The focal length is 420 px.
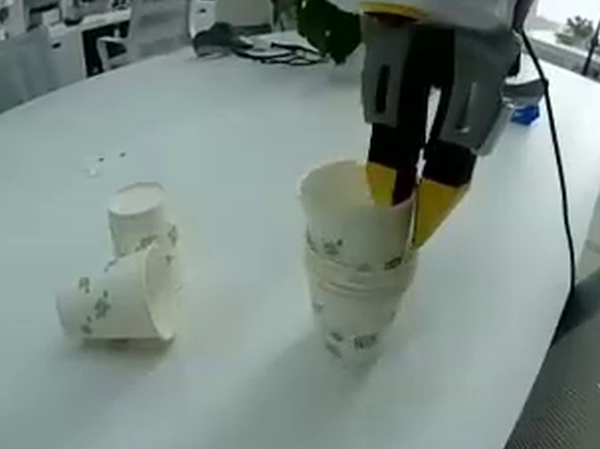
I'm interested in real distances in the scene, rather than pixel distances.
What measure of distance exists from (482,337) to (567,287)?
139 millimetres

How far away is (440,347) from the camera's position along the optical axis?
31.1 cm

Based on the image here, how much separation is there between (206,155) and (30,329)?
13.56 inches

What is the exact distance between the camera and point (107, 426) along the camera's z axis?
24.9cm

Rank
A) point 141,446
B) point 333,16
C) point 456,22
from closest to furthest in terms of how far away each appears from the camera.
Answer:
1. point 456,22
2. point 141,446
3. point 333,16

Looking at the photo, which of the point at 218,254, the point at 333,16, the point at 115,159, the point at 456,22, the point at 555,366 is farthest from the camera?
the point at 333,16

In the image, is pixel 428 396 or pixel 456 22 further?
pixel 428 396

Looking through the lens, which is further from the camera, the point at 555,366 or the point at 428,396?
the point at 555,366

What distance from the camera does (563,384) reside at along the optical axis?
0.943ft

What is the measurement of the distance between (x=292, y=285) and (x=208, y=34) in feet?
3.200

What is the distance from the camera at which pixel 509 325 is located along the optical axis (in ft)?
1.078

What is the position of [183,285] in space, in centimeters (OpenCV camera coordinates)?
(-10.7, 5.3, 36.7)

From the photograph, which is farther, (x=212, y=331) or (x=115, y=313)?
(x=212, y=331)

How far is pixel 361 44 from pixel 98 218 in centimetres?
66.9

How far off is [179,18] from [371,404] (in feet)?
8.466

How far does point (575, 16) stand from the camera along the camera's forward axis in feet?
10.727

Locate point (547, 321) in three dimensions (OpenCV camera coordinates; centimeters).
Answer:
(22.7, 8.6, 33.0)

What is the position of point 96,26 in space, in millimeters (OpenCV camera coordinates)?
(-1443, -1384, 2412)

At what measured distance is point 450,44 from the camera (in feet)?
0.624

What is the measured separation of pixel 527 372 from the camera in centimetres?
28.4

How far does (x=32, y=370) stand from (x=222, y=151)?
1.296 feet

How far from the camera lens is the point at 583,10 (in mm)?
3643

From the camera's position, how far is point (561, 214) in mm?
489
